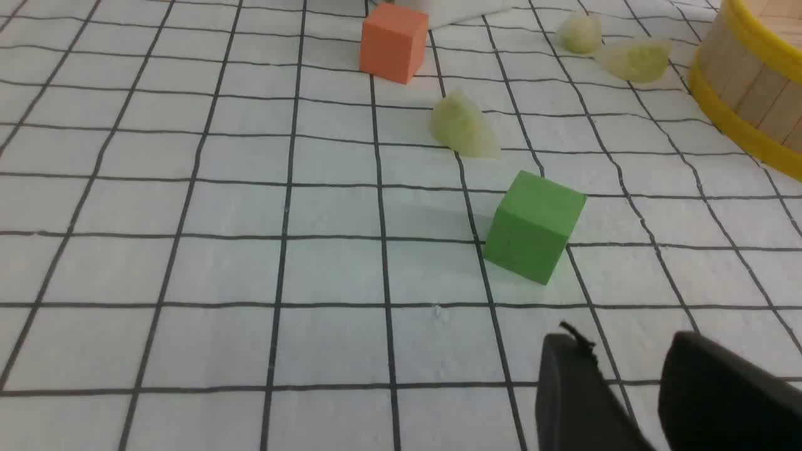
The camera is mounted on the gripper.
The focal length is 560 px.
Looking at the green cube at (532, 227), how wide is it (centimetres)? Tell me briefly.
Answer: The green cube at (532, 227) measures 3.4 cm across.
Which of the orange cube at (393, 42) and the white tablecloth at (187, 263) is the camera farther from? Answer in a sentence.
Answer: Given the orange cube at (393, 42) and the white tablecloth, the farther one from the lens is the orange cube.
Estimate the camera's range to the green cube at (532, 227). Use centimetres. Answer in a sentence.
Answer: The green cube at (532, 227) is at a depth of 25.4 cm.
